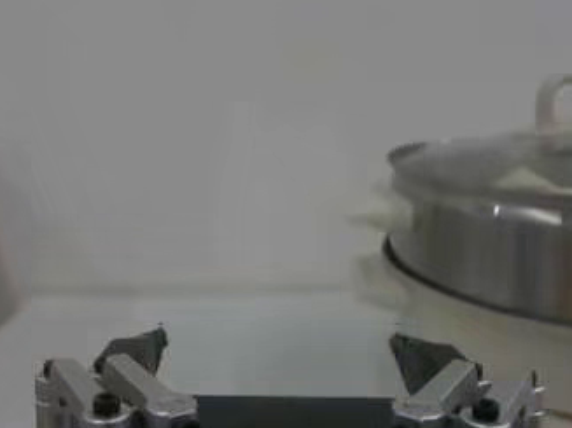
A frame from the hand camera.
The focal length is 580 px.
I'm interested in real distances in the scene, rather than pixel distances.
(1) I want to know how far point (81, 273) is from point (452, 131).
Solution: Roughly 51.0 cm.
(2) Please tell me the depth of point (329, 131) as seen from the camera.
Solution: Estimated at 71.7 cm.
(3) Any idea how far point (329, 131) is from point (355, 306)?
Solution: Roughly 21.6 cm.
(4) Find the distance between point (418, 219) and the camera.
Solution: I'd say 38.2 cm.
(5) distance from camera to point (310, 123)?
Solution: 71.4 cm.
